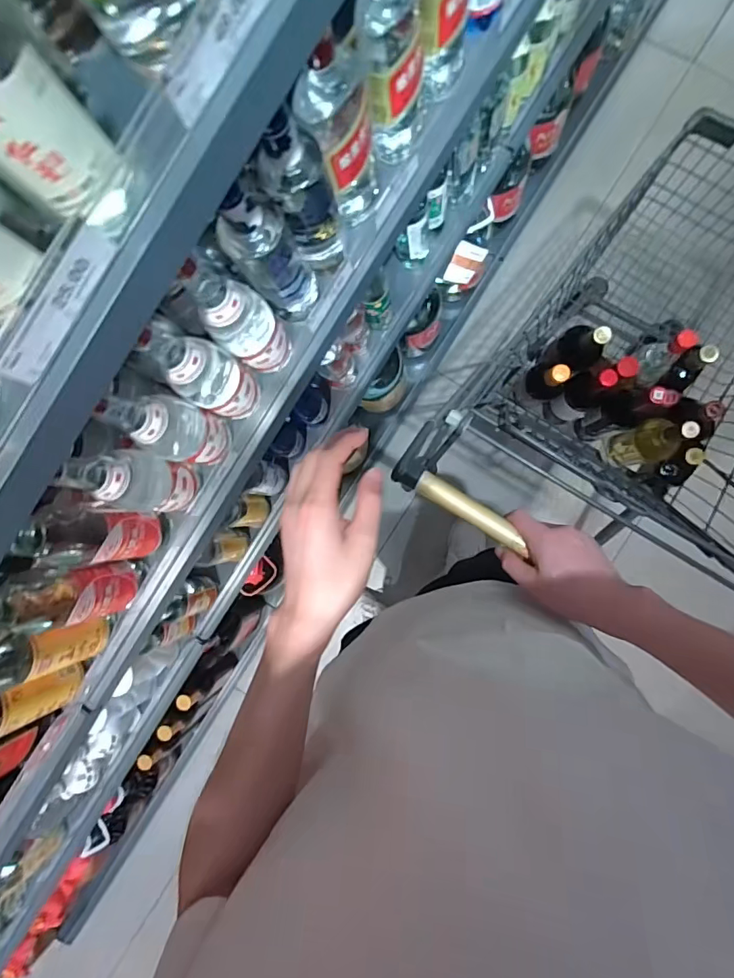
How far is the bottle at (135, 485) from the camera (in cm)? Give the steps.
Edges: (61, 467), (198, 492)
Real size ≈ 15.9 cm
Size in the image = √((198 − 61)² + (492 − 467)²) = 139 px
Focal length ≈ 480 px
Depth = focal length × real size / size in the image = 480 × 15.9 / 139 = 54.9 cm
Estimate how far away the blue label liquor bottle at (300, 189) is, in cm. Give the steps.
Edges: (267, 127), (341, 261)
Real size ≈ 16.8 cm
Size in the image = √((341 − 267)² + (261 − 127)²) = 153 px
Depth = focal length × real size / size in the image = 480 × 16.8 / 153 = 52.7 cm
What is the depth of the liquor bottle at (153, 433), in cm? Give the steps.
Edges: (101, 400), (227, 453)
Real size ≈ 15.9 cm
Size in the image = √((227 − 101)² + (453 − 400)²) = 137 px
Depth = focal length × real size / size in the image = 480 × 15.9 / 137 = 55.7 cm
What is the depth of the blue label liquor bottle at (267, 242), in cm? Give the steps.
Edges: (224, 199), (312, 309)
Real size ≈ 15.6 cm
Size in the image = √((312 − 224)² + (309 − 199)²) = 141 px
Depth = focal length × real size / size in the image = 480 × 15.6 / 141 = 53.1 cm
